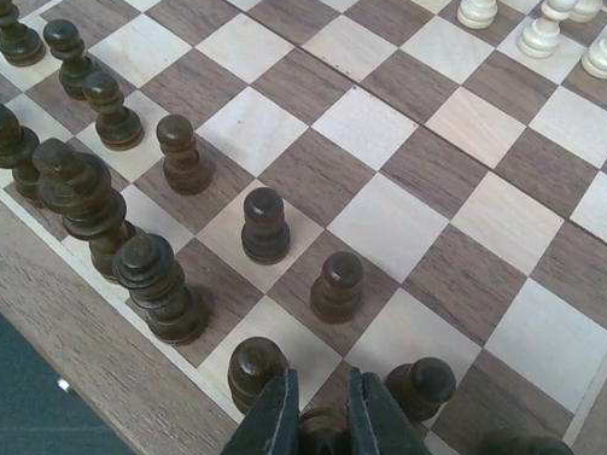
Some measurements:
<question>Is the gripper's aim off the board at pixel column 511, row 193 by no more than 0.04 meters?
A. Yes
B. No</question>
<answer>B. No</answer>
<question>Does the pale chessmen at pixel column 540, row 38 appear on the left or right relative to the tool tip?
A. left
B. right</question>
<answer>B. right</answer>
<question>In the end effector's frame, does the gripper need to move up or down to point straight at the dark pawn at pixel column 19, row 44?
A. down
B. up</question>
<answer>B. up</answer>
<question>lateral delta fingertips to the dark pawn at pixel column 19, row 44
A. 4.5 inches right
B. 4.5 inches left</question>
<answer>B. 4.5 inches left</answer>
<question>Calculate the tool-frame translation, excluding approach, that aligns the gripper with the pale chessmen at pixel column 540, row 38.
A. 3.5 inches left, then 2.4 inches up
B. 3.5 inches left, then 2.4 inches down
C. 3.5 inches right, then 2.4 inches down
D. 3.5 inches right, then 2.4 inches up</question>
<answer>D. 3.5 inches right, then 2.4 inches up</answer>
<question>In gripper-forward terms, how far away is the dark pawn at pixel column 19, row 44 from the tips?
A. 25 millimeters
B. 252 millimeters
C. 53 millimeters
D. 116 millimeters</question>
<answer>D. 116 millimeters</answer>
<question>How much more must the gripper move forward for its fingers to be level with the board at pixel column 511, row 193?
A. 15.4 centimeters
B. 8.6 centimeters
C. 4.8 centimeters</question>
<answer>B. 8.6 centimeters</answer>
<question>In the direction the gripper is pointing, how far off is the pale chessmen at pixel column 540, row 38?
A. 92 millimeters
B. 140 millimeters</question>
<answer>B. 140 millimeters</answer>
